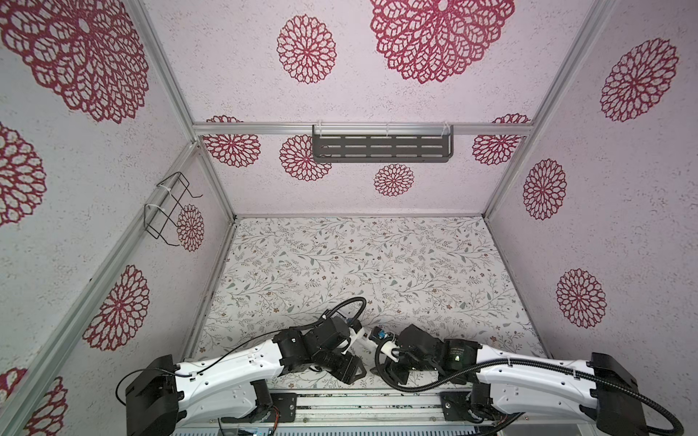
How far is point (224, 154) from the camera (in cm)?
104.0
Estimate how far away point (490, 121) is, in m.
0.950
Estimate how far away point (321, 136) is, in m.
0.950
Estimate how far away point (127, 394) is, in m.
0.452
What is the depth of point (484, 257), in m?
1.093
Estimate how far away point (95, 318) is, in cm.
60.6
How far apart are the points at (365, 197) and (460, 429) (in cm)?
89.1
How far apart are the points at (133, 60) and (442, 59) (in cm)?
85.0
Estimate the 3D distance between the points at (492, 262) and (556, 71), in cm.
65.7
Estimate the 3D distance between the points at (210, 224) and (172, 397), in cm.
81.8
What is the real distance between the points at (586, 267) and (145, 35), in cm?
138.0
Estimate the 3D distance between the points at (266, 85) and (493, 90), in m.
0.724
